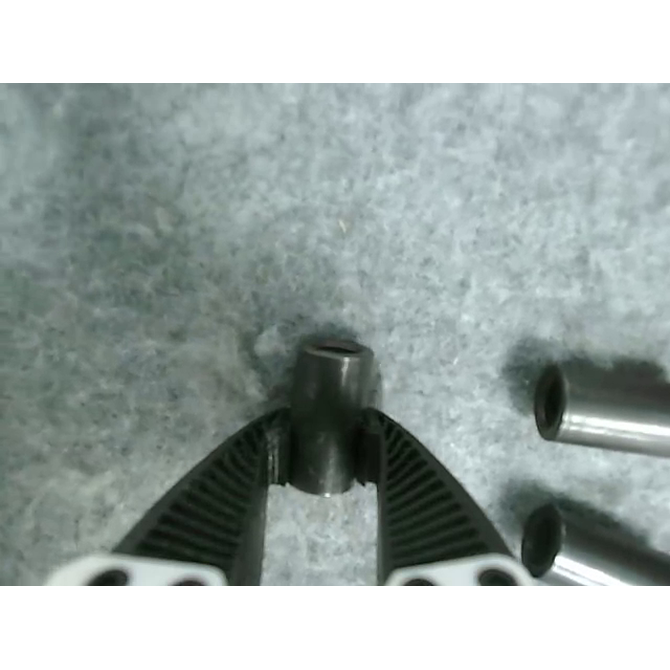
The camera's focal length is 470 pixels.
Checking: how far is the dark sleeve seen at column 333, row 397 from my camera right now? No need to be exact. roughly 11 centimetres
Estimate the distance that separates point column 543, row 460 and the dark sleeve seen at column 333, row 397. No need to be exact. roughly 6 centimetres
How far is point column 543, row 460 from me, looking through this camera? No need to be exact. roughly 12 centimetres
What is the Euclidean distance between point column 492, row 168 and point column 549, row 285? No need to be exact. roughly 3 centimetres
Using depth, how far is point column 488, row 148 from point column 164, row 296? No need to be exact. roughly 9 centimetres
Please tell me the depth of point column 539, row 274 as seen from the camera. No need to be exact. roughly 11 centimetres
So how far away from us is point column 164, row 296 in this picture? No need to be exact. roughly 12 centimetres
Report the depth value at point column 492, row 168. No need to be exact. roughly 11 centimetres
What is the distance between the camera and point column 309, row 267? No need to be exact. roughly 12 centimetres
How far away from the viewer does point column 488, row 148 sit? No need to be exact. roughly 11 centimetres
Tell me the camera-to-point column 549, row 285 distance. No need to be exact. roughly 12 centimetres
